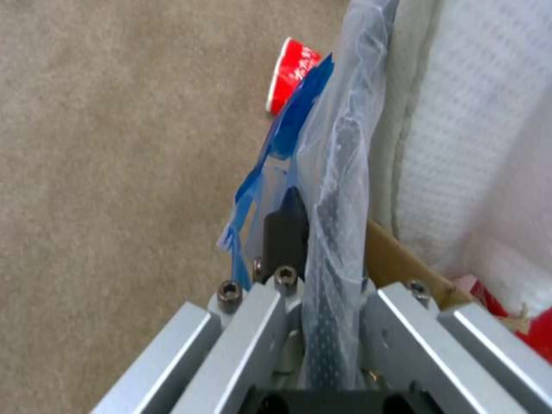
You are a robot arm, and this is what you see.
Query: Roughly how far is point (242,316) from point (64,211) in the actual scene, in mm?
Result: Straight-line distance, point (242,316) to point (64,211): 433 millimetres.
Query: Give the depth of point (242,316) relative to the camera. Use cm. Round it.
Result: The depth of point (242,316) is 8 centimetres.
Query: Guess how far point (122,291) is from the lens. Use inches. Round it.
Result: Point (122,291) appears at a camera distance of 15 inches.
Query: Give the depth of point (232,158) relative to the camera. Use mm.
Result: The z-distance from the camera to point (232,158) is 482 millimetres.
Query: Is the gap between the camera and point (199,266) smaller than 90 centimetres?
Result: Yes.
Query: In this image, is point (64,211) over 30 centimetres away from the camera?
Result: Yes.
